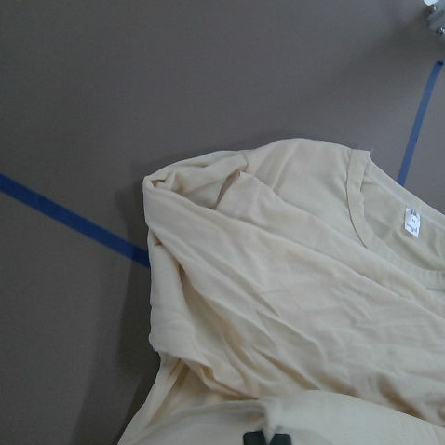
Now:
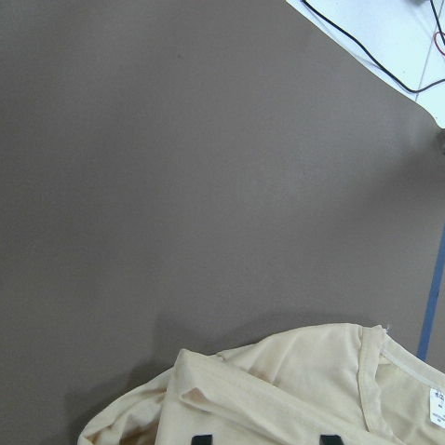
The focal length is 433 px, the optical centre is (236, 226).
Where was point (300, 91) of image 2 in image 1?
out of view
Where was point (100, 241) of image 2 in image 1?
[148, 57]
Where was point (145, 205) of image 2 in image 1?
[181, 35]
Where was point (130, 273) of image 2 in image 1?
[171, 83]
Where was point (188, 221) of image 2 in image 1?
[214, 51]
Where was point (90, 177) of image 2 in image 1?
[139, 9]
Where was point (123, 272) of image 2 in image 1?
[166, 81]
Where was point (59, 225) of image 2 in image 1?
[118, 41]
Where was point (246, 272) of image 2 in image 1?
[259, 96]
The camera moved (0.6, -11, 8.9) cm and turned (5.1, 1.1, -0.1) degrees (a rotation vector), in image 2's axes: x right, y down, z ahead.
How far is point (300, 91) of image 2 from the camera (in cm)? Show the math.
Match in image 1: out of view, so can't triangulate
Estimated depth ≈ 35.7 cm
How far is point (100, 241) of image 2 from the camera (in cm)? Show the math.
Match in image 1: (148, 57)
Lens distortion: small
Corrected for the turn = (148, 57) rotated by (-5.1, -1.1, 0.1) degrees = (142, 99)
Parallax in y = 99 - 241 = -142 px
Pixels from centre = 99 - 226 = -127 px
Depth = (focal length × move down - pixels from centre × move ahead) / parallax = (433 × (-11) - (-127) × 8.9) / (-142) = (-4763 - (-1130.3)) / (-142) = -3632.7 / (-142) = 25.6 cm
